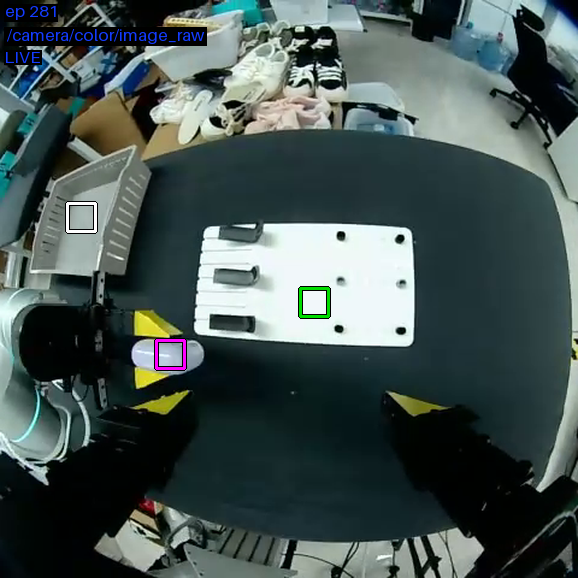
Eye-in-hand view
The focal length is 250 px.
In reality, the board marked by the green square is 16.1 centimeters wide.
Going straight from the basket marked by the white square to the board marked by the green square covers 59.2 centimeters.
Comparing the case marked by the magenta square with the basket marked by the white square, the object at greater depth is the basket.
